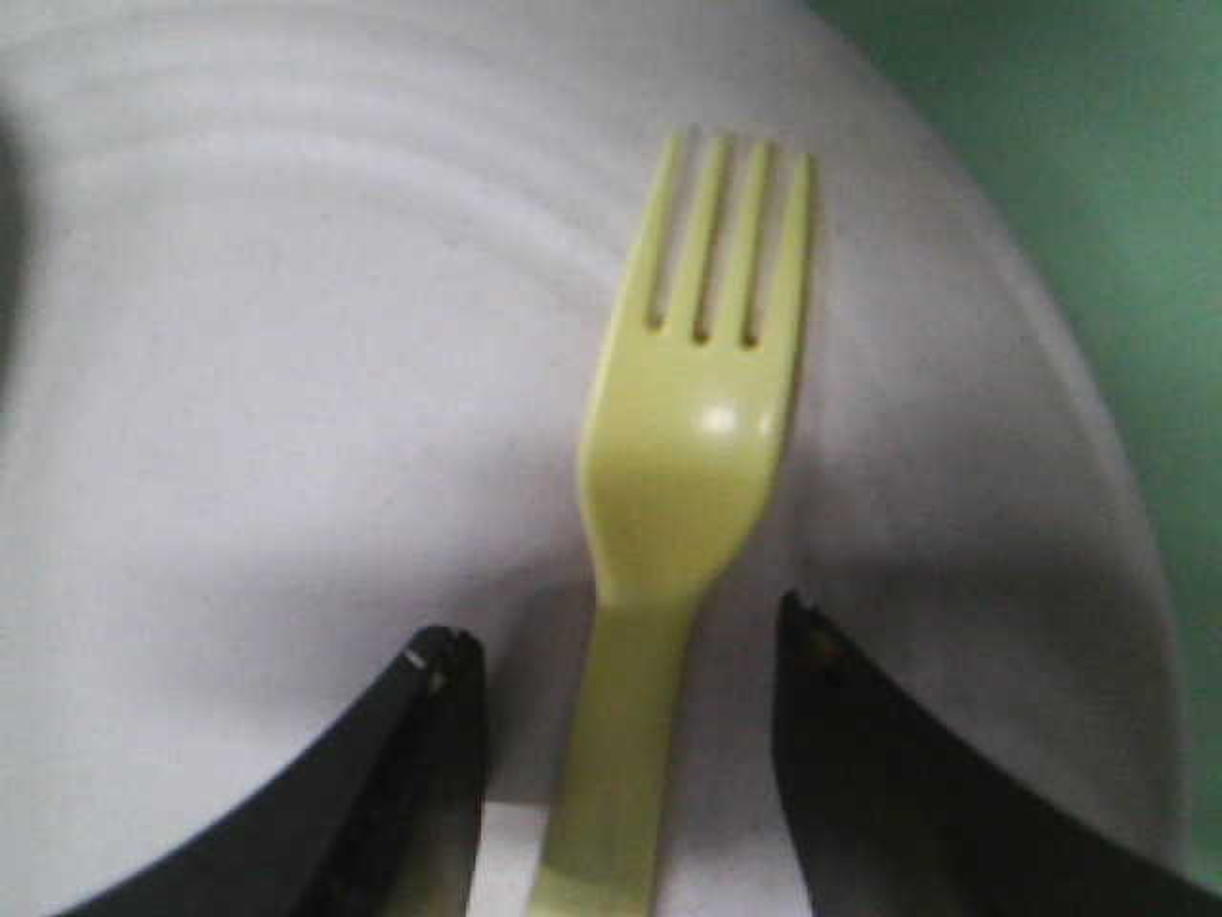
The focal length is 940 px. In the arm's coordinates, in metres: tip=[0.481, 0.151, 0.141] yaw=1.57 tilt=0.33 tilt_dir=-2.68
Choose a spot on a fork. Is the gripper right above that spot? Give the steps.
Fork: at (669, 533)
Spot straight below the gripper: (633, 683)
Offset right in the picture ≈ 0.005 m
Offset up in the picture ≈ 0.019 m
Picture right, in the arm's axes = (cos(yaw), sin(yaw)) = (cos(1.57), sin(1.57)) = (0.001, 1.000)
Picture up, in the arm's axes = (-sin(yaw), cos(yaw)) = (-1.000, 0.001)
Move = offset right × picture right + offset up × picture up = 0.005 × (0.001, 1.000) + 0.019 × (-1.000, 0.001) = (-0.019, 0.005) m
Goal = tip + move = (0.481, 0.151) + (-0.019, 0.005) = (0.462, 0.156) m
Length of the move = √((-0.019)² + 0.005²) = 0.01965 m
Lined up (within 0.02 m)? 0.01965 < 0.02, so yes
